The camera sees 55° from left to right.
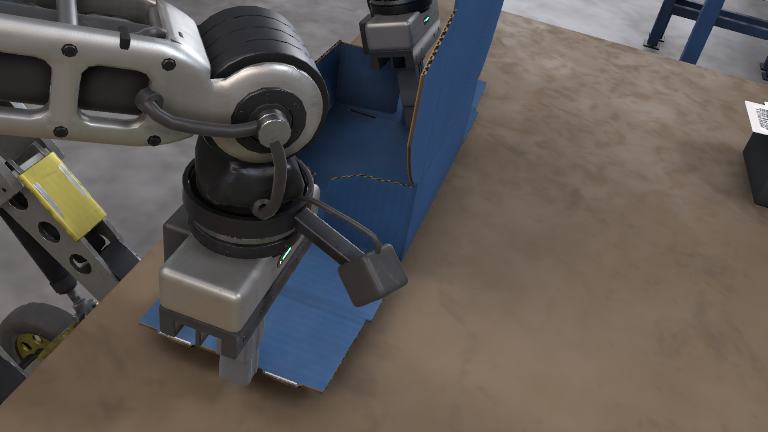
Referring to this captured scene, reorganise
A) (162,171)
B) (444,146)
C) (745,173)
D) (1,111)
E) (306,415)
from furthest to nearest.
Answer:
(162,171) > (745,173) > (444,146) > (306,415) > (1,111)

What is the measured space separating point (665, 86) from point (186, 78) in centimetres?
87.2

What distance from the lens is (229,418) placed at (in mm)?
499

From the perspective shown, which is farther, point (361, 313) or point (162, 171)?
point (162, 171)

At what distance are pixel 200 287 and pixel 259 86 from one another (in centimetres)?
11.1

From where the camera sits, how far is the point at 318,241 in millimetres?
382

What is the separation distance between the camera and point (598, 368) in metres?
0.590

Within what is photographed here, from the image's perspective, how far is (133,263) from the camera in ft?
3.489

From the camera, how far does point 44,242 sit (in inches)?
40.91

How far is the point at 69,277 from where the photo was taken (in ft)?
3.657

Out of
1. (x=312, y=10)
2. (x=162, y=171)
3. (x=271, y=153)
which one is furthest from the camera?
(x=312, y=10)

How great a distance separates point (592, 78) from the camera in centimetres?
101.7

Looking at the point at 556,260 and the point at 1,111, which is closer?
the point at 1,111

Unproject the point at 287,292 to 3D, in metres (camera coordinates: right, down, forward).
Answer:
(-0.075, 0.060, 0.574)

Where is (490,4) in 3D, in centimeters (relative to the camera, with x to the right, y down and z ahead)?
(9.9, -19.6, 68.4)

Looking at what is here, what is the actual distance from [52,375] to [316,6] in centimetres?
272.0

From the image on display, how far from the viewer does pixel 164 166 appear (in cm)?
203.1

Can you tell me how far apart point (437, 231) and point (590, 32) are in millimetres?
2868

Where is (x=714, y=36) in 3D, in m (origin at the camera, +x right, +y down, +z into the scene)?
(1.571, -0.853, 3.506)

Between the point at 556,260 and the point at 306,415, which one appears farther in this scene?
the point at 556,260

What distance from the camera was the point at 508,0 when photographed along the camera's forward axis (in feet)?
11.307

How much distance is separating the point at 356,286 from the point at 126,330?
25.0 cm

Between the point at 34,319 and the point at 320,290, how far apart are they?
90.9 cm
